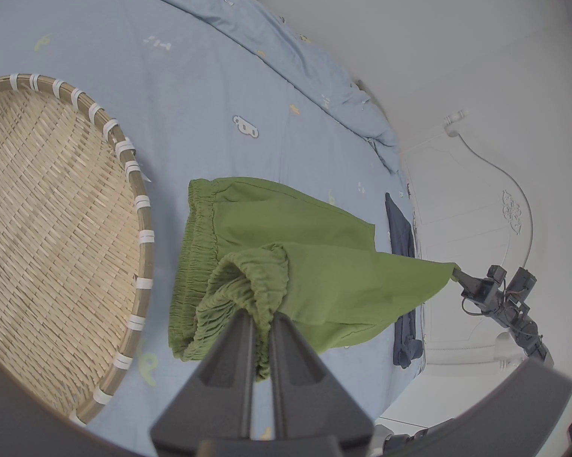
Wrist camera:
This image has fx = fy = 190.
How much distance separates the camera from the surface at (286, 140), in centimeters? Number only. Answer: 36.3
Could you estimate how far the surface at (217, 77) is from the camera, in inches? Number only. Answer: 10.8
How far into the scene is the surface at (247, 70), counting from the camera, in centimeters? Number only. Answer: 33.6
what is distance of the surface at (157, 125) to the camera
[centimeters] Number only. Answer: 18.8
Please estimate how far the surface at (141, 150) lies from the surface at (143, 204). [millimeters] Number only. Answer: 117
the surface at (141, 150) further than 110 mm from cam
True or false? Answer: True.
